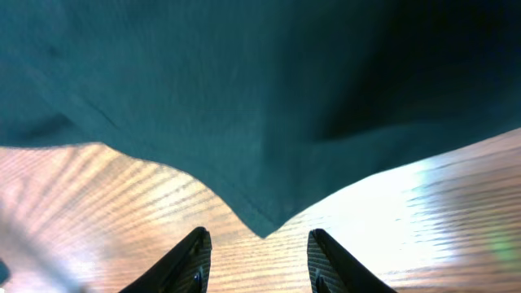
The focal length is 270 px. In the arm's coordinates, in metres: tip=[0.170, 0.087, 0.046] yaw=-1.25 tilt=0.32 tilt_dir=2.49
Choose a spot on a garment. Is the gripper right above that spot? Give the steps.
Garment: pixel (282, 96)
Going straight down, the gripper lands at: (287, 150)
Gap right in the image ≈ -0.004 m
Gap up in the image ≈ 0.030 m
Image right, in the arm's axes = (cos(yaw), sin(yaw)) = (cos(-1.25), sin(-1.25)) = (0.315, -0.949)
Image up, in the arm's axes = (-sin(yaw), cos(yaw)) = (0.949, 0.315)
Move = gap right * image right + gap up * image up = -0.004 * (0.315, -0.949) + 0.030 * (0.949, 0.315) = (0.027, 0.013) m
New position = tip + move = (0.170, 0.087) + (0.027, 0.013) = (0.197, 0.100) m
Distance to move = sqrt(0.027^2 + 0.013^2) = 0.030 m
Lined up (within 0.02 m)? 0.030 >= 0.02, so no
